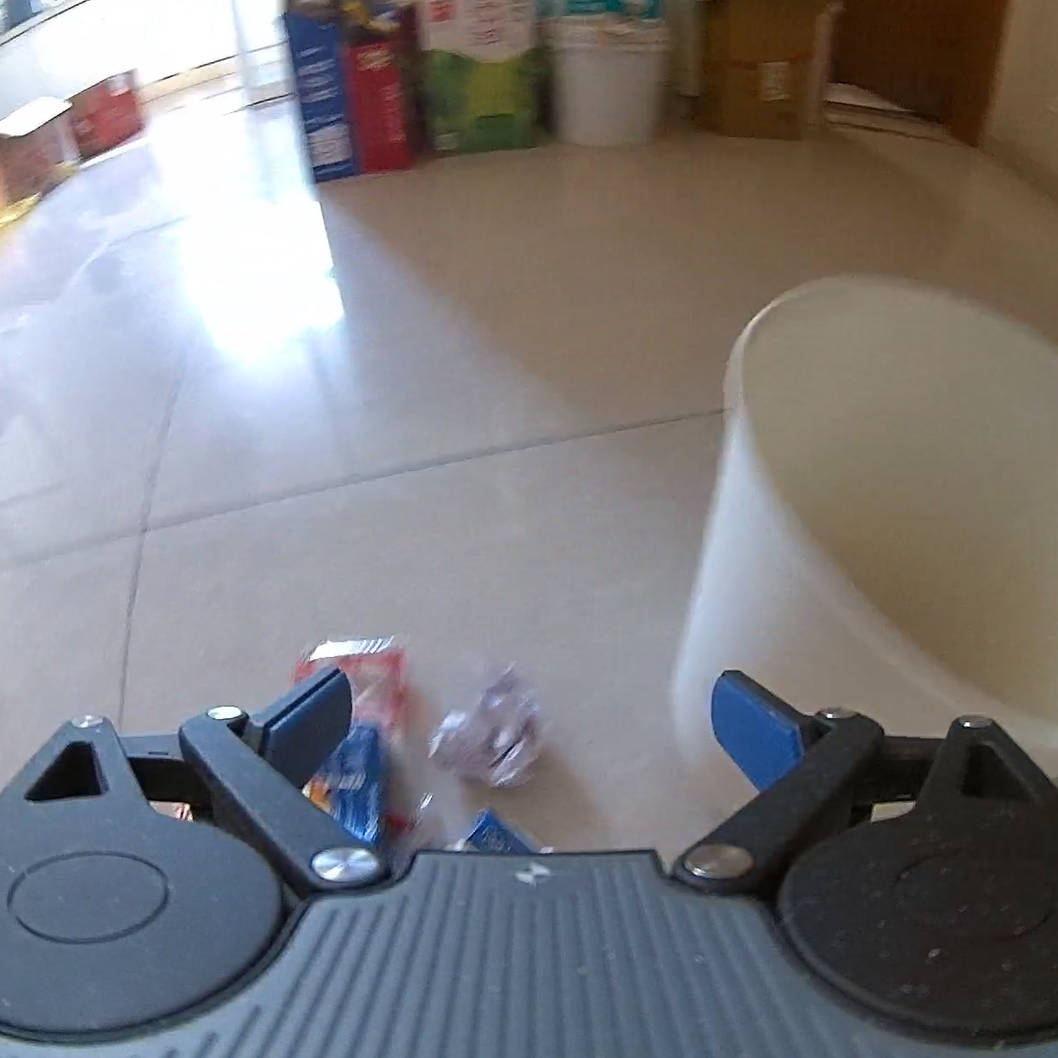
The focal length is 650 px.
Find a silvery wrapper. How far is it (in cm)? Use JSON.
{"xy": [489, 744], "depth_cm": 39.0}
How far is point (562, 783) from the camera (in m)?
0.404
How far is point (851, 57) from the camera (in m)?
1.506
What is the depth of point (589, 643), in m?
0.468
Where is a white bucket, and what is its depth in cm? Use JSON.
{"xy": [608, 65], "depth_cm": 95.6}
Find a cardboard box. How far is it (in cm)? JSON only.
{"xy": [759, 31], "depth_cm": 95.8}
